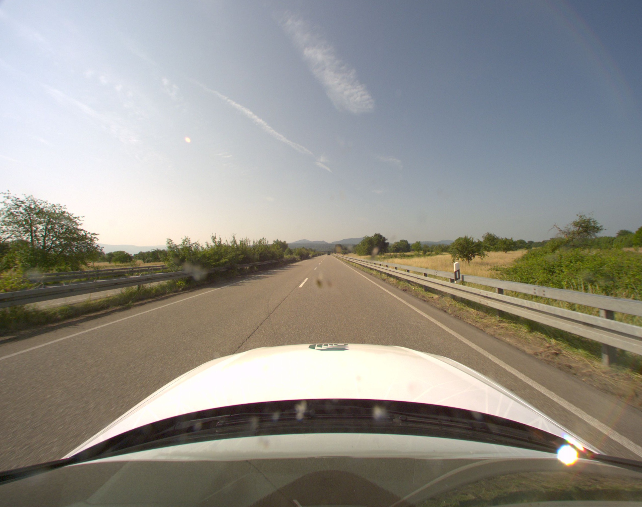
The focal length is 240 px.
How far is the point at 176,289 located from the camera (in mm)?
10690

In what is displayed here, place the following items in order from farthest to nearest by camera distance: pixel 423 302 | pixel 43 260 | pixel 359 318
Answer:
pixel 43 260 > pixel 423 302 > pixel 359 318

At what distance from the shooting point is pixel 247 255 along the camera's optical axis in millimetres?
19030

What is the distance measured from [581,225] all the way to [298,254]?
4742 cm

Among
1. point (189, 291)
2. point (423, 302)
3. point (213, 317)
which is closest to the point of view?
point (213, 317)

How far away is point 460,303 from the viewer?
675 centimetres

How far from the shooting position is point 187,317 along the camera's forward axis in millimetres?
5988

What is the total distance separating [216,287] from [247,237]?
11.2 metres

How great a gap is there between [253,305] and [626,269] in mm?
15008

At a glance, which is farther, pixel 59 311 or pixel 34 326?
pixel 59 311

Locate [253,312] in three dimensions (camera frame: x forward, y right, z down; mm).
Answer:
(6439, -1801, 1530)

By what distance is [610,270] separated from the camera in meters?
10.4

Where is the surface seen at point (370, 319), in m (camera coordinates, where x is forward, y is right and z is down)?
(5.59, 1.14, 1.51)

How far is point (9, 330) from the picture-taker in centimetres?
514

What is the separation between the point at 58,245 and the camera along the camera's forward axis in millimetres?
32067

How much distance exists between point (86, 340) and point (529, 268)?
19.7m

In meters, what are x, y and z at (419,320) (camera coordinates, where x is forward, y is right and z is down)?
(5.46, 2.23, 1.49)

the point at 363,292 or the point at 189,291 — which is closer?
the point at 363,292

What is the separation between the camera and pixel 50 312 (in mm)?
6055

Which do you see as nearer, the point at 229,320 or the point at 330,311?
the point at 229,320

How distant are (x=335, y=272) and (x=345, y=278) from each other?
175 inches

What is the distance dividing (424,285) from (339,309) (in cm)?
430

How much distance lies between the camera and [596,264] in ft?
36.8
